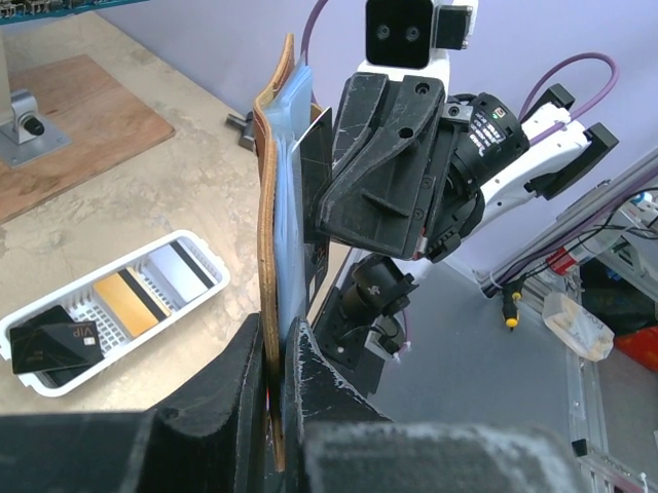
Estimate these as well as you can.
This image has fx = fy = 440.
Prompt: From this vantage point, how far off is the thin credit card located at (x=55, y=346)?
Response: The thin credit card located at (x=55, y=346) sits about 47cm away.

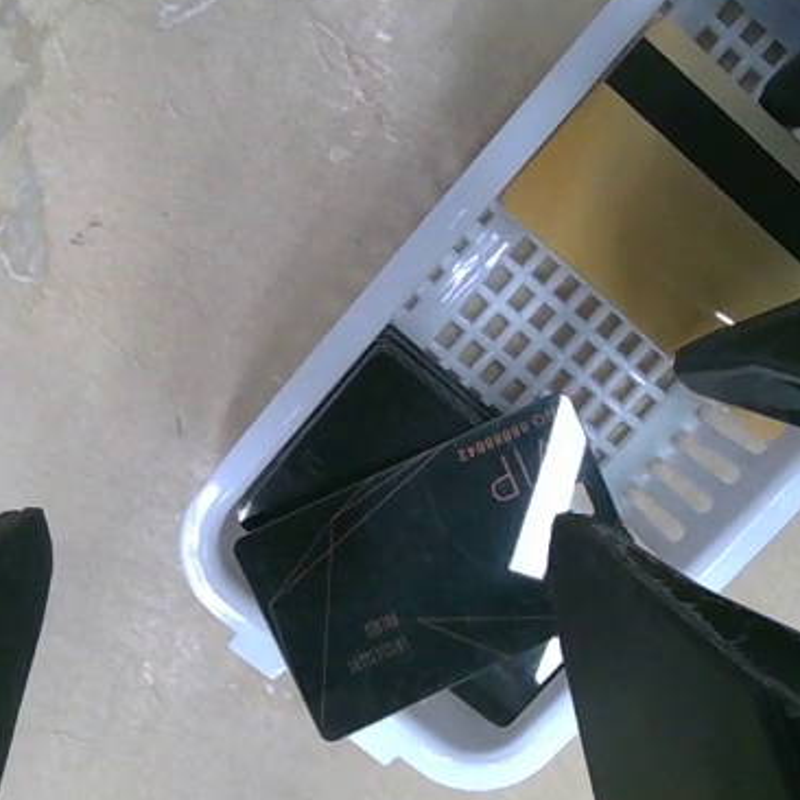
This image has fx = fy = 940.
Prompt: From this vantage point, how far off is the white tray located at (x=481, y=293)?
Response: The white tray located at (x=481, y=293) sits about 24cm away.

